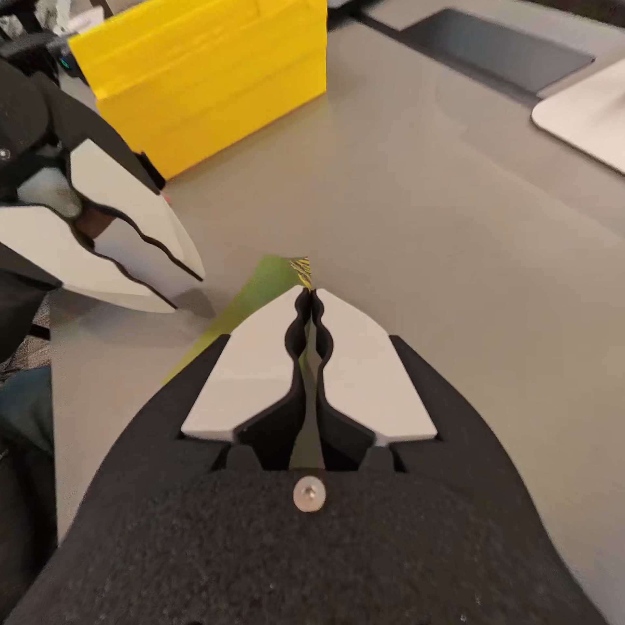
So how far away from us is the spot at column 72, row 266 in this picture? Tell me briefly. The spot at column 72, row 266 sits 0.142 meters from the camera.
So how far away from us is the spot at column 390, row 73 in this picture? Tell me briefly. The spot at column 390, row 73 sits 0.374 meters from the camera.
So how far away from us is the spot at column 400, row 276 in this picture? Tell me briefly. The spot at column 400, row 276 sits 0.237 meters from the camera.
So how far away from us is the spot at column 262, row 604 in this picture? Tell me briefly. The spot at column 262, row 604 sits 0.037 meters from the camera.
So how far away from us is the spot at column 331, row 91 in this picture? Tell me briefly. The spot at column 331, row 91 sits 0.379 meters from the camera.
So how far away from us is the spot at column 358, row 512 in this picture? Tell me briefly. The spot at column 358, row 512 sits 0.047 meters from the camera.
